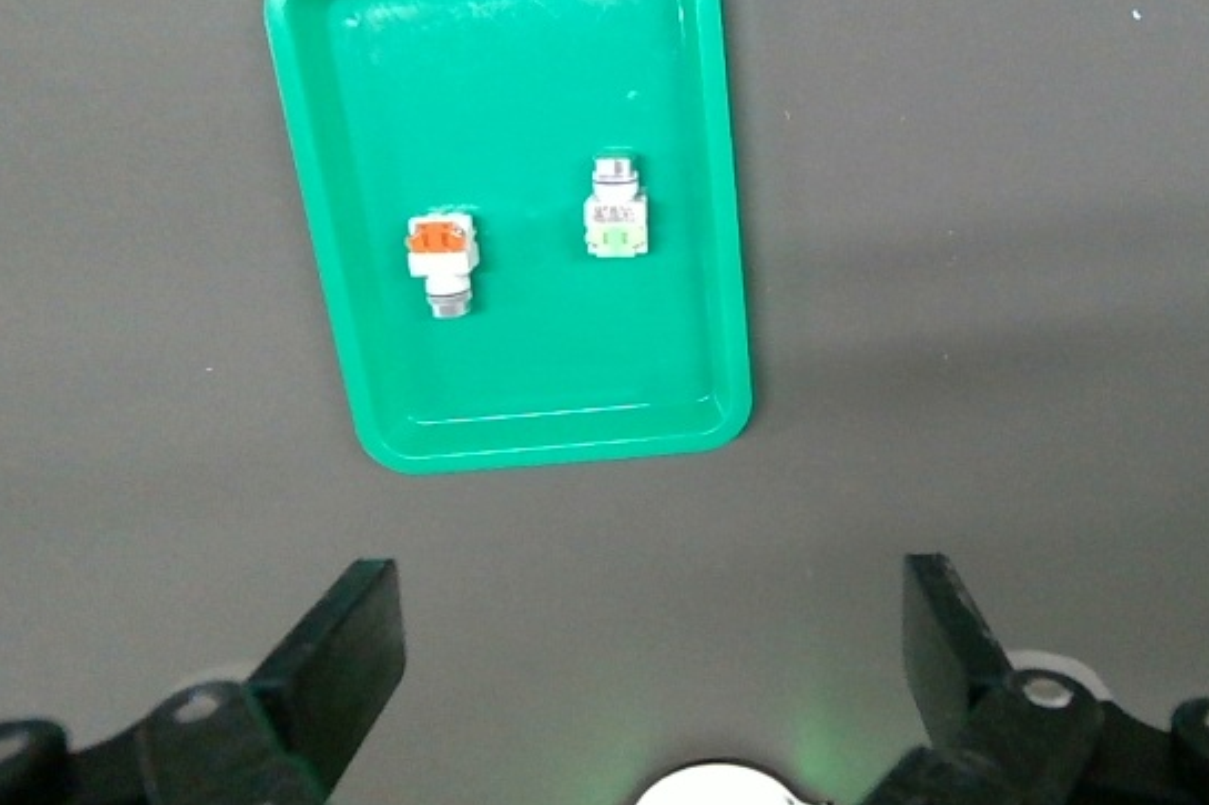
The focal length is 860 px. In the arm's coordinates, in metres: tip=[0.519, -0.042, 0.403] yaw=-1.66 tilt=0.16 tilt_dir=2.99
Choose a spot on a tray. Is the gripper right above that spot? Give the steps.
Tray: pixel (502, 36)
Going straight down, the gripper lands at: (698, 231)
Offset right in the picture: about -0.116 m
Offset up in the picture: about 0.123 m
Picture right, in the arm's axes = (cos(yaw), sin(yaw)) = (cos(-1.66), sin(-1.66)) = (-0.089, -0.996)
Picture up, in the arm's axes = (-sin(yaw), cos(yaw)) = (0.996, -0.089)
Move = offset right * picture right + offset up * picture up = -0.116 * (-0.089, -0.996) + 0.123 * (0.996, -0.089) = (0.133, 0.105) m
New position = tip + move = (0.519, -0.042) + (0.133, 0.105) = (0.652, 0.063) m
Distance to move = sqrt(0.133^2 + 0.105^2) = 0.169 m
Lined up (within 0.02 m)? 0.169 >= 0.02, so no
